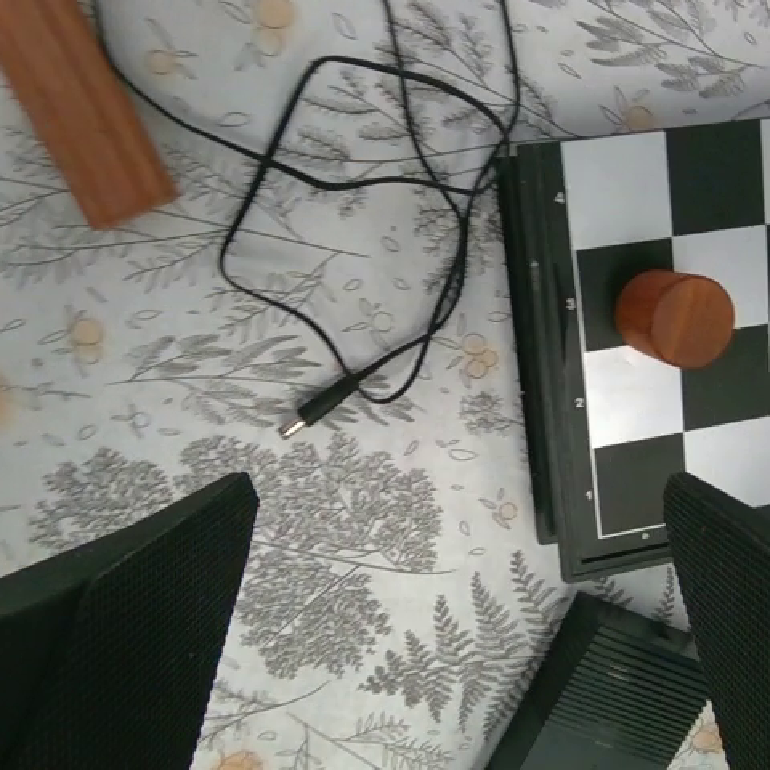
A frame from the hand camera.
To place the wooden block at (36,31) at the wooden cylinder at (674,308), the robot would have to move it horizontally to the right in the image.
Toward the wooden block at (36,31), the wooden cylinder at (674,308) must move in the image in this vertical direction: up.
